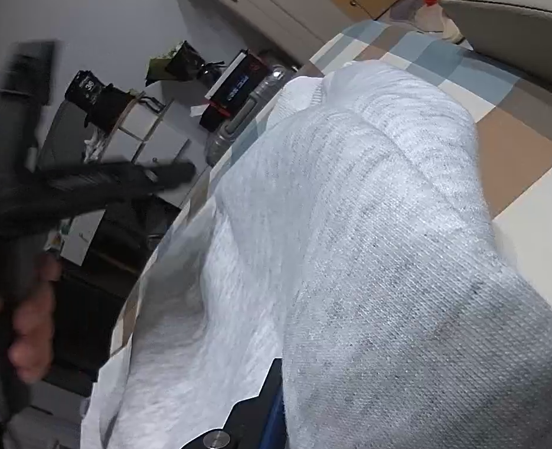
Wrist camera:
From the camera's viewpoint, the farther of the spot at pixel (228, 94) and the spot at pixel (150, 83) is the spot at pixel (150, 83).
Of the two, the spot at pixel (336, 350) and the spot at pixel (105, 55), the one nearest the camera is the spot at pixel (336, 350).
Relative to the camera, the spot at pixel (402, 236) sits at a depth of 0.08 m.
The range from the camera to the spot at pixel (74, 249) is 1.82 m.
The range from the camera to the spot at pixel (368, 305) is 0.08 m.
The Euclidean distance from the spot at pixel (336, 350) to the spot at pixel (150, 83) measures 1.99 m.
